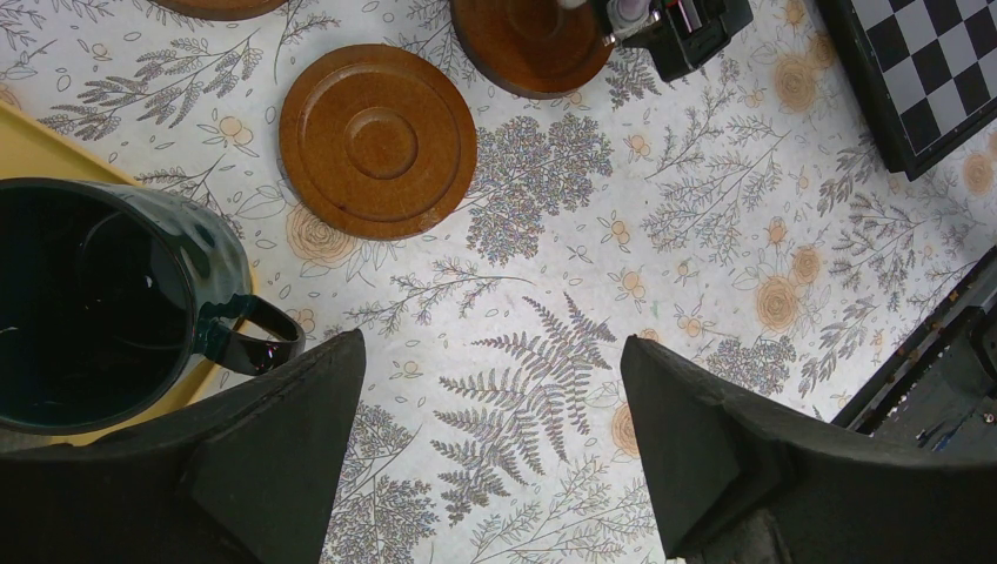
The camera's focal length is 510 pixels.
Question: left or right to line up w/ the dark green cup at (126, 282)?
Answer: For the dark green cup at (126, 282), it's left.

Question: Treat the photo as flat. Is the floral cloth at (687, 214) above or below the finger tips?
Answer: In the photo, the floral cloth at (687, 214) is above the finger tips.

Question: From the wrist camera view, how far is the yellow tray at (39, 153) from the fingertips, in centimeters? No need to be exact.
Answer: About 25 cm straight-line.

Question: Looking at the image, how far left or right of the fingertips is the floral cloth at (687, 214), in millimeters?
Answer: Maybe 134 mm to the right.

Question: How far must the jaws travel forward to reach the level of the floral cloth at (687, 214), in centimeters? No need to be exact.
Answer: Around 19 cm forward.

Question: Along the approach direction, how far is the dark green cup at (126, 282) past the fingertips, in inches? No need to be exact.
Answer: Around 3 in forward.

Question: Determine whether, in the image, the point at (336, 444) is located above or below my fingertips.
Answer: In the image, the point at (336, 444) is below the fingertips.

